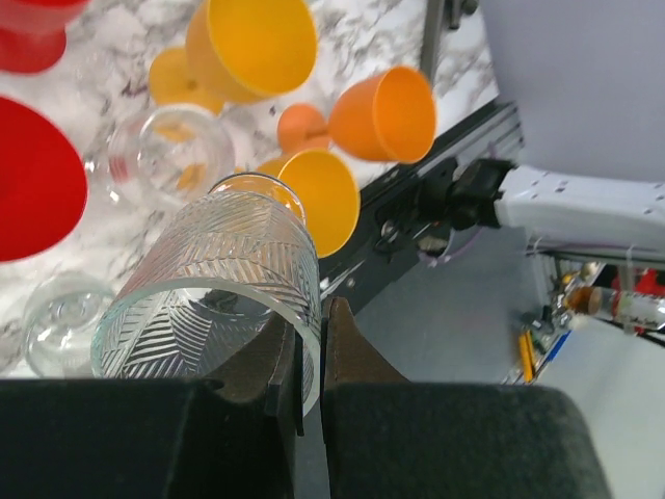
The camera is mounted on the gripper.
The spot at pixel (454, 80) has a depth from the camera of 65.7 cm.
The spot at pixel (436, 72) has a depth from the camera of 62.7 cm.
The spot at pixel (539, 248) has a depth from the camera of 87.9 cm.
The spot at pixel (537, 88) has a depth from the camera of 71.6 cm.
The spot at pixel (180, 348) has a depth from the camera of 15.6 cm.
